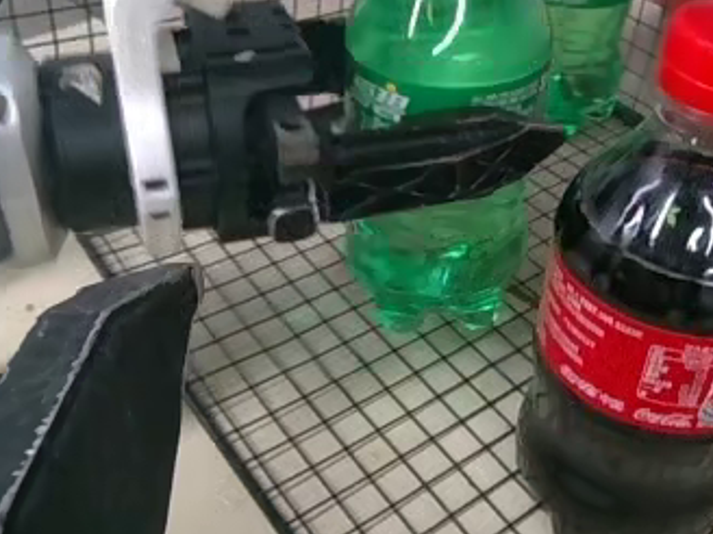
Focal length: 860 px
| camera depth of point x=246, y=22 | 24 centimetres |
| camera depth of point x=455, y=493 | 26 centimetres |
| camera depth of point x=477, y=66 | 25 centimetres |
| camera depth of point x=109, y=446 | 8 centimetres |
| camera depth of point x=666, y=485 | 22 centimetres |
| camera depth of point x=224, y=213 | 24 centimetres |
